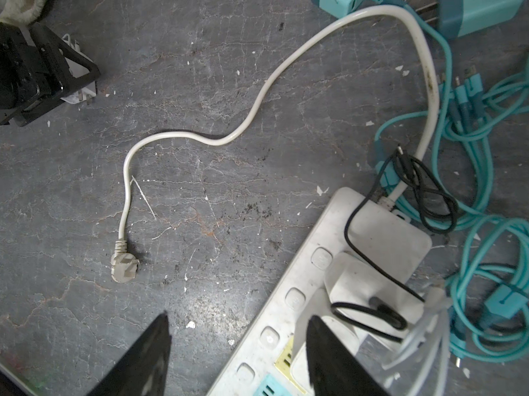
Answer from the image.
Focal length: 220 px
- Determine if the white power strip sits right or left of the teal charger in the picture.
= left
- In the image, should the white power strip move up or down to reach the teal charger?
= up
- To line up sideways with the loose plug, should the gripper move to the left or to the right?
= left
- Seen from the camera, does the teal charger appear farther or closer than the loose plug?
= closer
